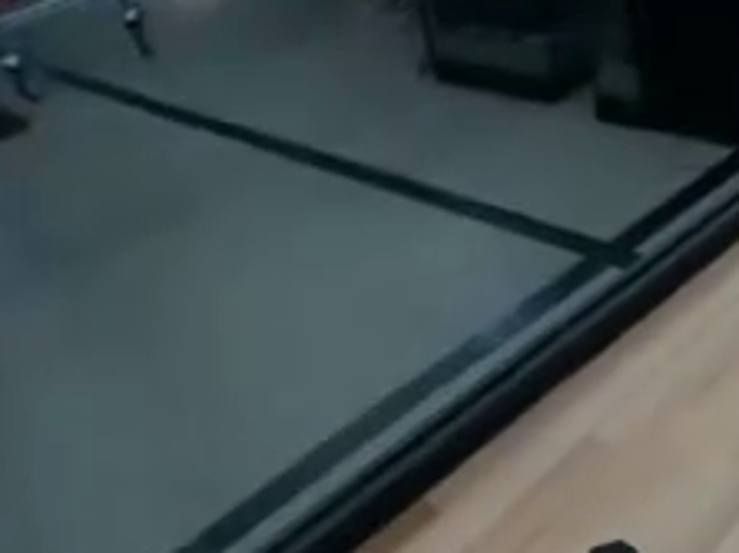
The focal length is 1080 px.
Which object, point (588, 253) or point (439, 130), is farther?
point (439, 130)

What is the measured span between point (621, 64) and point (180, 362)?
1315mm

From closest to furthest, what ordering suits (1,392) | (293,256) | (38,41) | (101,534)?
(101,534) < (1,392) < (293,256) < (38,41)

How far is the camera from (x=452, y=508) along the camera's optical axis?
48.3 centimetres

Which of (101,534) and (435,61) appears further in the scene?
(435,61)

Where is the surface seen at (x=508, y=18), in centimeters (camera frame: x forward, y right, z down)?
(304.4, 39.1, -70.8)

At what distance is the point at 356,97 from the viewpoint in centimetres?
335.1

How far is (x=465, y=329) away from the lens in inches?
85.11

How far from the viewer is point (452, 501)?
1.600ft

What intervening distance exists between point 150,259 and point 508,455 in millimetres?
2318

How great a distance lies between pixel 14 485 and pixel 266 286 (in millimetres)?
681

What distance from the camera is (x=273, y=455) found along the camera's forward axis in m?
1.979

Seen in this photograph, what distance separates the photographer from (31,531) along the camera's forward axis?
1974mm

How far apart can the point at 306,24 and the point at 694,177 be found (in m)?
1.906

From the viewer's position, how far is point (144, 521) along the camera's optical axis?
1.910m

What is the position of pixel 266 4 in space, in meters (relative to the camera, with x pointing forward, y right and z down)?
(4.280, -0.342, -0.984)

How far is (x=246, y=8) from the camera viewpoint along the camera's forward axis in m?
4.282

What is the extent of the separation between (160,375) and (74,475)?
288 mm

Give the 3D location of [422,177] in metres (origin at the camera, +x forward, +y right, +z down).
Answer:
(2.801, 0.144, -0.248)

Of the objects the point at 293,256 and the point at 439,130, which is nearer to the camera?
the point at 293,256

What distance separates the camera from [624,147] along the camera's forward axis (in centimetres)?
269.7

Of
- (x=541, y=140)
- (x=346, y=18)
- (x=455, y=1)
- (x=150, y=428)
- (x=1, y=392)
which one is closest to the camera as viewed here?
(x=150, y=428)

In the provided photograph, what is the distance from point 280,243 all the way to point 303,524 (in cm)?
221.2
